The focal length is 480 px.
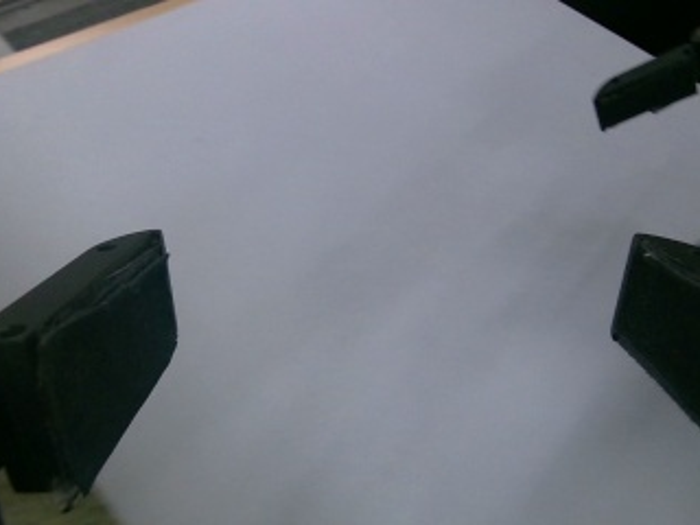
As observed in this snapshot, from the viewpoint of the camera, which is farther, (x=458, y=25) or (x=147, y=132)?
(x=458, y=25)

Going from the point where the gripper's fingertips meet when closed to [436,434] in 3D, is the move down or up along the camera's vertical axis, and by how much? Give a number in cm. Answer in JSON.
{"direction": "down", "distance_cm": 7.3}

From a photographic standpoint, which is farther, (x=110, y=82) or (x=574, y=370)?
(x=110, y=82)

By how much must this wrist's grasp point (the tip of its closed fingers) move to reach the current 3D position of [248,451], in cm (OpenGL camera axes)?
(-5.8, -7.6, -9.7)

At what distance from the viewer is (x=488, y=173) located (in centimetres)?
31.3

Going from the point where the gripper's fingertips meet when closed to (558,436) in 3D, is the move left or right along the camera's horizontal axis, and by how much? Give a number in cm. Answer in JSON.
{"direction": "right", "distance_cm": 8.9}

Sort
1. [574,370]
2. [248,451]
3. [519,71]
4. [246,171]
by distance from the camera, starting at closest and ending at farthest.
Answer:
[248,451]
[574,370]
[246,171]
[519,71]

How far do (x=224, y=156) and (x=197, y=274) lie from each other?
0.086 metres

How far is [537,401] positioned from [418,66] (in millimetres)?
259

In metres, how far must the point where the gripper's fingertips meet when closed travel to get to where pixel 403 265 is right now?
0.158

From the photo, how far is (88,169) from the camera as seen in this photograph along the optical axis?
0.284 meters

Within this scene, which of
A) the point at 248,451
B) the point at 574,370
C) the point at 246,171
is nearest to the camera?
the point at 248,451

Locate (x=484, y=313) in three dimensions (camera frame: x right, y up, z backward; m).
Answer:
(0.074, -0.028, -0.258)

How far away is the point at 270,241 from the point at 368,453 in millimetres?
125

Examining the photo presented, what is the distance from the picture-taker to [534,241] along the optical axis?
28.7cm

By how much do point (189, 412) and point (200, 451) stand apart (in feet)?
0.060

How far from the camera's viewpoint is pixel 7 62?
0.335 metres

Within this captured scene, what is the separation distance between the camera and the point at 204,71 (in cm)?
33.9

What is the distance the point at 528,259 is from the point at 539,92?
0.514 feet

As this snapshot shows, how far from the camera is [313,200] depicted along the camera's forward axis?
0.946 feet

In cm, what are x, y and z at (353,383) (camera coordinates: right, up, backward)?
(0.2, -5.9, -23.1)

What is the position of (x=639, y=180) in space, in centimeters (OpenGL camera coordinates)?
(20.2, 5.7, -32.2)

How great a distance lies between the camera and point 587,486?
216 mm

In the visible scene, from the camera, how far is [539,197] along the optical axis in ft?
1.005

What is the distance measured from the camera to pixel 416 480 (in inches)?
8.31

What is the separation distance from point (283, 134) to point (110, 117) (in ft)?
0.363

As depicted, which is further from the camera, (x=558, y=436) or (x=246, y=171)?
(x=246, y=171)
